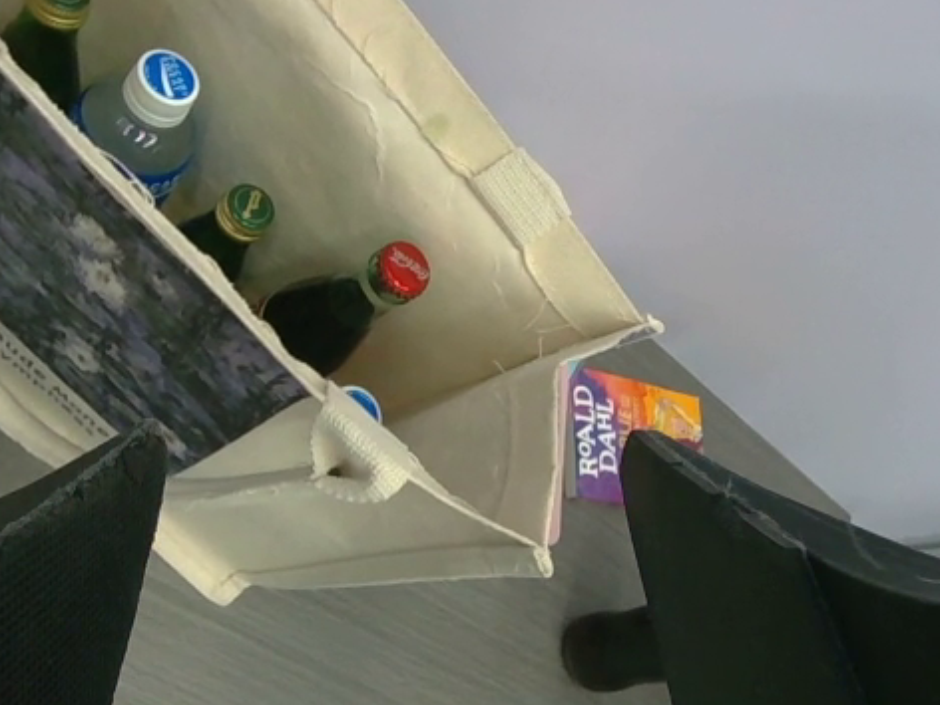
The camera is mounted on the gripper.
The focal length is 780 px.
If the picture were flipped upside down, would the green-capped bottle at (38, 36) be below the red cap at (401, 261)?
[A] no [B] yes
Answer: B
Passing an item from the spot of the green-capped bottle at (38, 36) to the spot of the red cap at (401, 261), which image direction does it move: right or left?
[A] right [B] left
Answer: A
After flipping this image so top swaps with bottom, is the blue-capped bottle at (134, 116) on the left or right?
[A] left [B] right
Answer: A
For a viewer looking at a mirror reflection of this photo, which item sits on the left-hand side, the red cap at (401, 261) or the green-capped bottle at (38, 36)?
[A] the red cap [B] the green-capped bottle
Answer: A
Which direction, left or right, do you sweep the blue-capped bottle at (134, 116) to get it farther from the gripper, as the camera sees it?
[A] left [B] right
Answer: A
